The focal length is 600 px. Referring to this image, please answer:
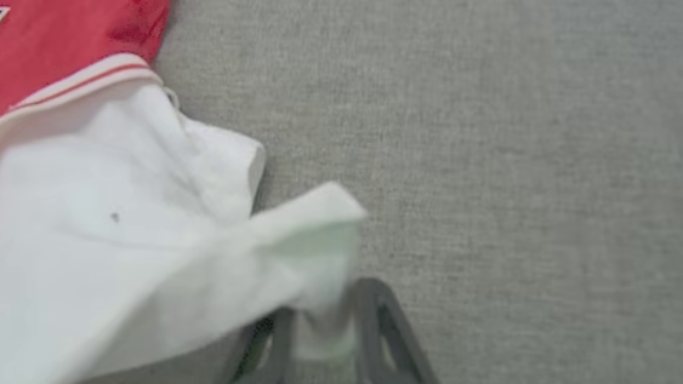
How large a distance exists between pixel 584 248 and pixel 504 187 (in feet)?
0.093

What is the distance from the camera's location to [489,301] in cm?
15.5

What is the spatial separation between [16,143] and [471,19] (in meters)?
0.157

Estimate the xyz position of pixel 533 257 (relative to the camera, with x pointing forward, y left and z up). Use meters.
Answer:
(0.162, -0.052, -0.018)

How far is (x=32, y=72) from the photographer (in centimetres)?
21.4

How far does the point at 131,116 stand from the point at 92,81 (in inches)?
0.64

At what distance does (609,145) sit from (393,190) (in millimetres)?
67

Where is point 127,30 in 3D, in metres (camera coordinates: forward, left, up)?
(0.220, 0.078, 0.059)

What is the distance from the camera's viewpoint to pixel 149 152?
17.0 cm

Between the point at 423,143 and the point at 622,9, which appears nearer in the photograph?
the point at 423,143

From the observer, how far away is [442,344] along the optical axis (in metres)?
0.149

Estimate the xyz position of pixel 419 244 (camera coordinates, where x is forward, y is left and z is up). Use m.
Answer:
(0.166, -0.021, -0.015)

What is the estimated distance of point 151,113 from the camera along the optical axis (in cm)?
17.8

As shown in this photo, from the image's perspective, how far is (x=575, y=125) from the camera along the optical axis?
0.189 metres

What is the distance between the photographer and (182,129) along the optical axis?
0.573ft

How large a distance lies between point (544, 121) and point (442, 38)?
0.050m

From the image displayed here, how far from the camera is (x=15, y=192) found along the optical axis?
0.518 ft

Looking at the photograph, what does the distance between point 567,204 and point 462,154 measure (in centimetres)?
3.4

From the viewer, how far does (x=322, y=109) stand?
0.198 metres
